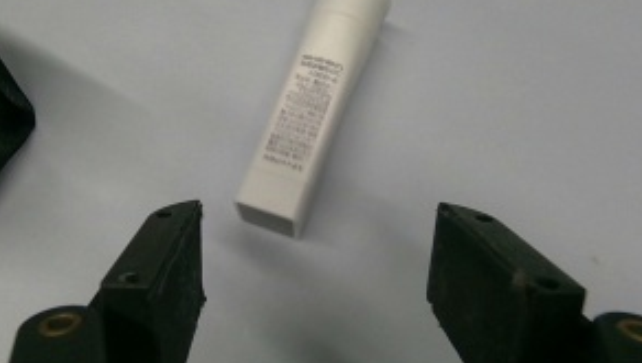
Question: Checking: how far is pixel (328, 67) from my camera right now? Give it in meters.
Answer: ~0.149 m

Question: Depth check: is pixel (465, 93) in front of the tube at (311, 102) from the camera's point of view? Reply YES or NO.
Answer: NO

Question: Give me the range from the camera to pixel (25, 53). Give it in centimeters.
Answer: ~17.3 cm

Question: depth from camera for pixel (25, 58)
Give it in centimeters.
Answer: ~17.2 cm

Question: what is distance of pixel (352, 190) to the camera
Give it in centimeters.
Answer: ~15.7 cm

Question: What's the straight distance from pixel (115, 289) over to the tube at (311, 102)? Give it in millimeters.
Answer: ~92 mm

